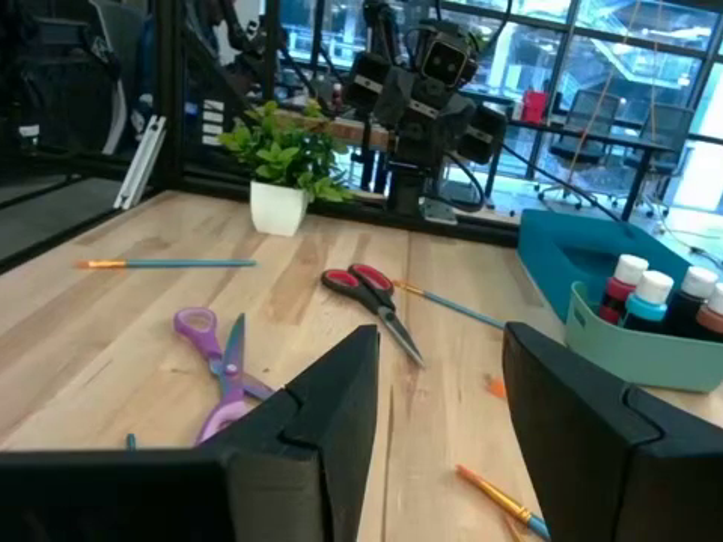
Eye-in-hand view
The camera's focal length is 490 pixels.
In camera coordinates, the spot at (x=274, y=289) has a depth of 52.0 cm.
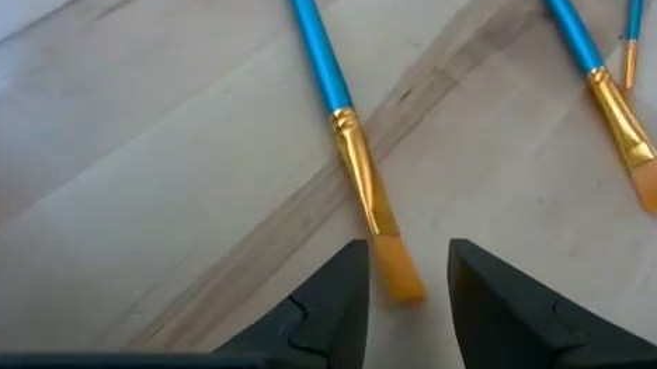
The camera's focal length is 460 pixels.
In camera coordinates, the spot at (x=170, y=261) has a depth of 11.6 cm.
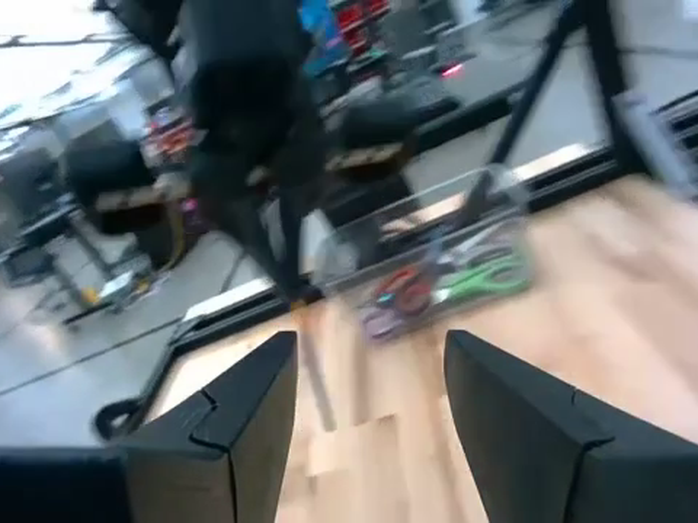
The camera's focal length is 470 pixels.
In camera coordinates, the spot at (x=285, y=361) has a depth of 8.7 cm.
